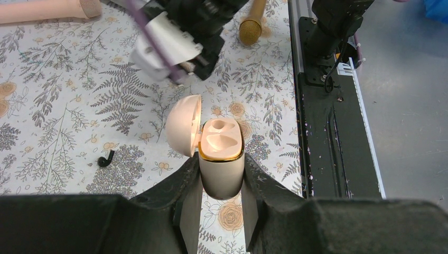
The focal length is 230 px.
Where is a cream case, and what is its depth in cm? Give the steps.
Pixel: (218, 143)
Edge pixels: (177, 101), (241, 182)
Size in the image = √((241 - 177)² + (182 - 101)²) = 103 px
Actual size ≈ 5.4 cm
Depth = focal length · actual size / size in the image = 230 · 5.4 / 103 = 12.1 cm
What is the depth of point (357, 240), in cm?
3.0
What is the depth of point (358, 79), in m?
0.486
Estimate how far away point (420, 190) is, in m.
0.388
